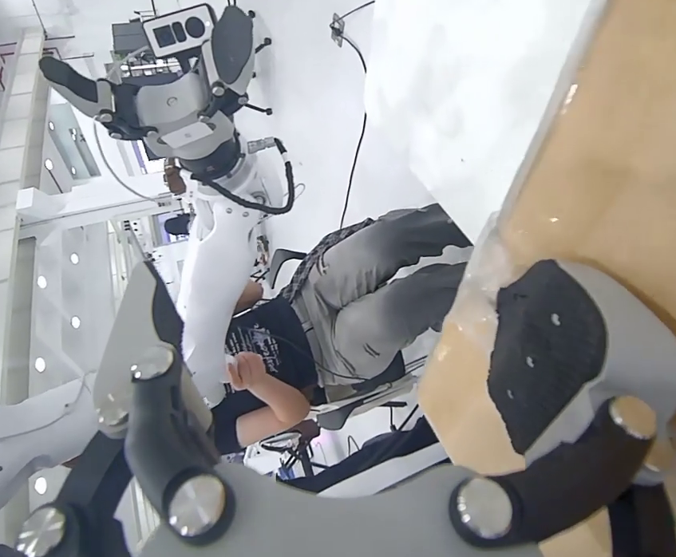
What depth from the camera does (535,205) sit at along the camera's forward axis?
0.360 feet

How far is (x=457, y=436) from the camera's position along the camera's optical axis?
0.185 meters

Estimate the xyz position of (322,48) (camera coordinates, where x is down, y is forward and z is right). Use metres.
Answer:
(-1.170, 1.848, -0.094)

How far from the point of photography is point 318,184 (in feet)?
8.039

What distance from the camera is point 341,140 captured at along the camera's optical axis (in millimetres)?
1959

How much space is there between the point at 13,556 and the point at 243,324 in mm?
677

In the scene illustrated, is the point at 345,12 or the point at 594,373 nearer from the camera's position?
the point at 594,373

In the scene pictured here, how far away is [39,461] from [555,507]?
21.50 inches

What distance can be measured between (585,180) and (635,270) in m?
0.026

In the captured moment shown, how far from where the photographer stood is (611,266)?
92mm

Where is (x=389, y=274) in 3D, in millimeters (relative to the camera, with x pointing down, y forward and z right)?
(-8, 970, 124)

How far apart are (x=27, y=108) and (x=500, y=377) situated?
6965mm

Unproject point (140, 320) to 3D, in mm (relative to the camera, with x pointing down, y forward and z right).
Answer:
(11, 98, -50)

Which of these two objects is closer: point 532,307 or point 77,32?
point 532,307

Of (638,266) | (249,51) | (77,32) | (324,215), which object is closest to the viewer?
(638,266)

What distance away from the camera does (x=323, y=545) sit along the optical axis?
0.188 ft

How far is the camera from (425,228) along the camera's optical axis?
0.935 m

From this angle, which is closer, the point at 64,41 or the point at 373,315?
the point at 373,315

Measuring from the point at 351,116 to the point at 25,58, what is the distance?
5.816 m

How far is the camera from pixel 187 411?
0.267ft

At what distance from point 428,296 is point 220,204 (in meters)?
0.610

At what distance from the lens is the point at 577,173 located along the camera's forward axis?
95 mm

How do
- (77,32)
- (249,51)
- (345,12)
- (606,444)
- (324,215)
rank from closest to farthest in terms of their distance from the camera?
(606,444) → (249,51) → (345,12) → (324,215) → (77,32)
